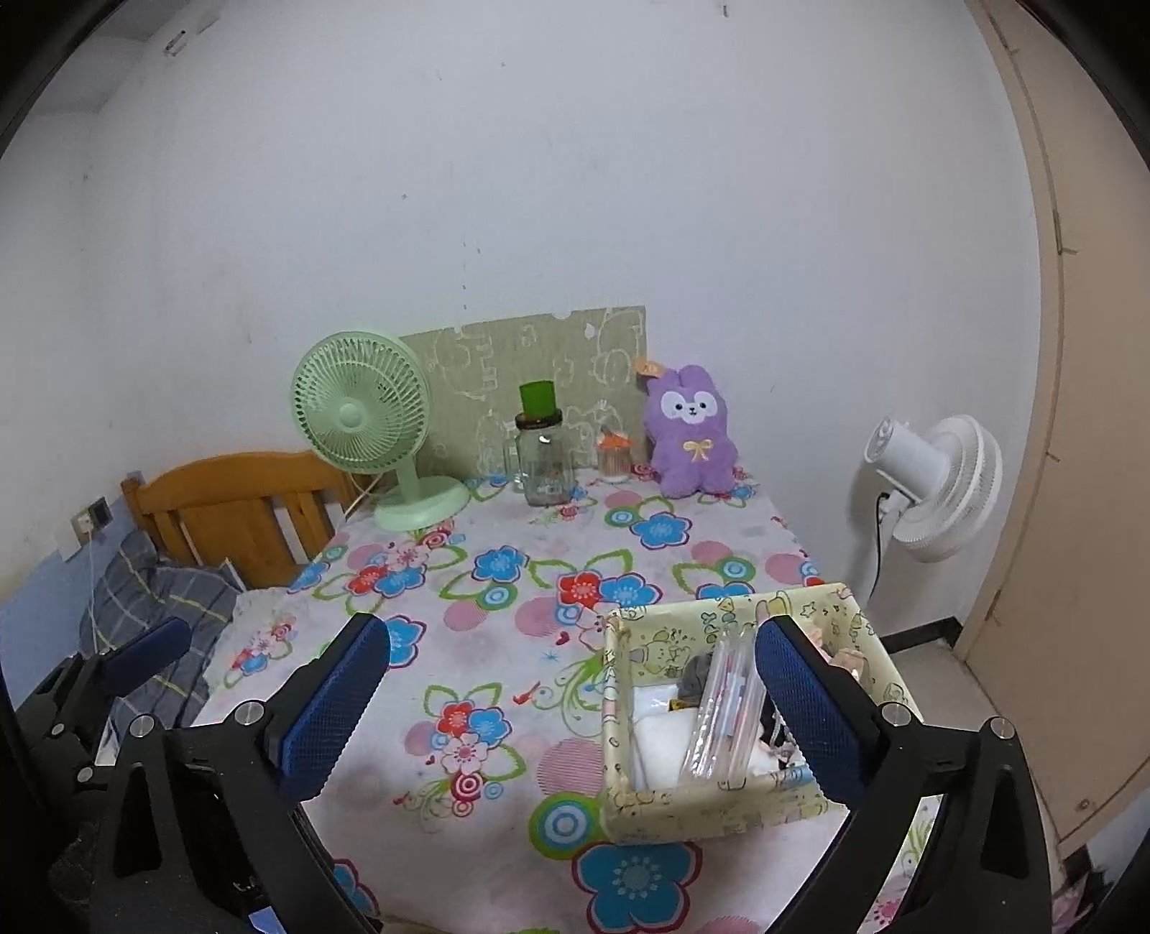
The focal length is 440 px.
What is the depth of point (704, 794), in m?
0.177
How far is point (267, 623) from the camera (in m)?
0.467
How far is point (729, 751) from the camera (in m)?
0.212
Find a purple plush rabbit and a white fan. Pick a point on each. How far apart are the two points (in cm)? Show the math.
Purple plush rabbit: pixel (684, 419), depth ≈ 65.3 cm
White fan: pixel (944, 475), depth ≈ 57.0 cm
Offset in the image plane ≈ 48.5 cm
Depth offset = 65.3 - 57.0 = 8.3 cm
Total distance = sqrt(offset in the image plane^2 + depth offset^2) = sqrt(48.5^2 + 8.3^2) = 49.2 cm
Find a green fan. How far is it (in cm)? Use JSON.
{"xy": [361, 400], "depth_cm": 52.8}
